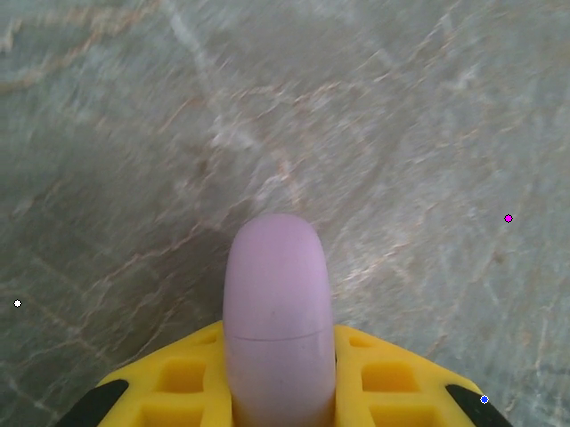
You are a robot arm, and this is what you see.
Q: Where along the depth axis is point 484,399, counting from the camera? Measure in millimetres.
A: 56
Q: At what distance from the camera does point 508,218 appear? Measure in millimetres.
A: 206
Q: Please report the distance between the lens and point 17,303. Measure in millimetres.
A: 75
